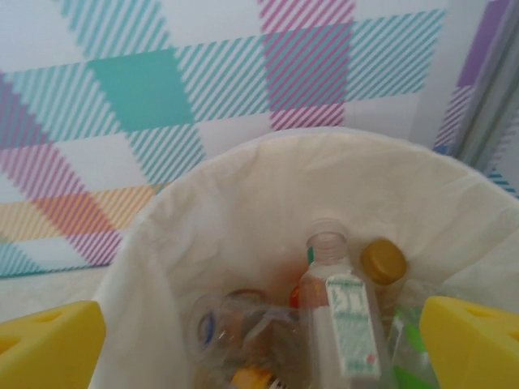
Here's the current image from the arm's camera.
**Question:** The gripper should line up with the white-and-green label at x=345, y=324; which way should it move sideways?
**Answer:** right

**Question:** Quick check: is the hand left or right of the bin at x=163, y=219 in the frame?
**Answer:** right

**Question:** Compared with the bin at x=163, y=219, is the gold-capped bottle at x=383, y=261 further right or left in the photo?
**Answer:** right

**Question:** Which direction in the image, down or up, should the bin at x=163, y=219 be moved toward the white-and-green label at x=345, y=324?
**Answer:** down

